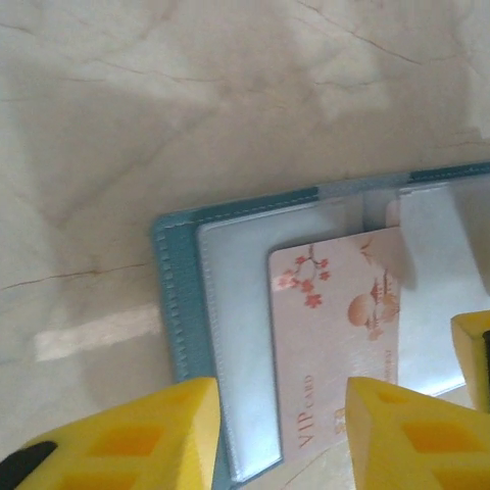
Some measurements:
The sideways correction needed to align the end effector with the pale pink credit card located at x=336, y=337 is 0.020 m right.
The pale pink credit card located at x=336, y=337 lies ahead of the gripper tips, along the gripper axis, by 0.048 m.
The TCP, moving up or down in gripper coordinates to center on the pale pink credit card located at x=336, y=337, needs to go 0.021 m down.
